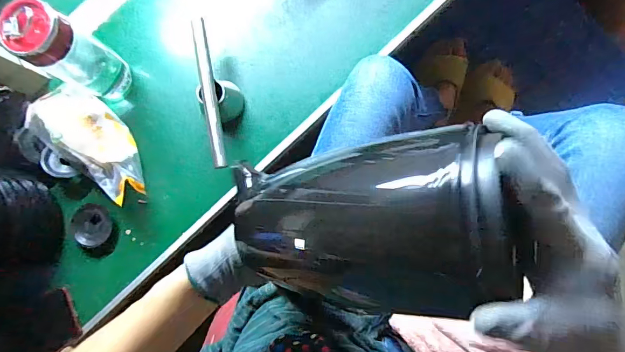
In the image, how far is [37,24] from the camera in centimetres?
44.4

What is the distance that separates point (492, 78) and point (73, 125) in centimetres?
86.5

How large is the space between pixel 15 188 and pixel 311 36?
45.8 cm

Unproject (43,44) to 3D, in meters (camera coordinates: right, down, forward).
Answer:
(-0.296, -0.144, 0.446)

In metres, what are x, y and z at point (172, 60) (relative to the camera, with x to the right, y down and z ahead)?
(-0.214, -0.174, 0.618)

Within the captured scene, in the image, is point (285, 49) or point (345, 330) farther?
point (285, 49)

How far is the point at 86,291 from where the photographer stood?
585 millimetres

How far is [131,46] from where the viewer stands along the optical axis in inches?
23.93

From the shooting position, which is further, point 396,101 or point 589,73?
point 589,73

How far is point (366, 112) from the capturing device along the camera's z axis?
0.48 meters

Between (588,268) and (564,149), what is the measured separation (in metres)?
0.27

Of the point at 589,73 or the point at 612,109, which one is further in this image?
the point at 589,73

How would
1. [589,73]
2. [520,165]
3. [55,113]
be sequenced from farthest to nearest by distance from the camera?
[589,73], [55,113], [520,165]

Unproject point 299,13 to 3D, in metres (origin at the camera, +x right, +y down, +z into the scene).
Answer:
(-0.020, -0.237, 0.599)

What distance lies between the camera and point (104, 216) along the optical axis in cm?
58.3

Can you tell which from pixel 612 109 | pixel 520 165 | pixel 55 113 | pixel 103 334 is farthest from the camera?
pixel 55 113

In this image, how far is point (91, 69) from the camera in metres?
0.55

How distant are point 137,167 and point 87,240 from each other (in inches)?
5.05

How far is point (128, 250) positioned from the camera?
0.58m

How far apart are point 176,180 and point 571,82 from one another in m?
1.04

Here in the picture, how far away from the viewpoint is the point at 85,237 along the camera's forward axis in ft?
1.88

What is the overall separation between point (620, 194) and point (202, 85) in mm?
493

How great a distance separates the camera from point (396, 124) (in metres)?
0.49
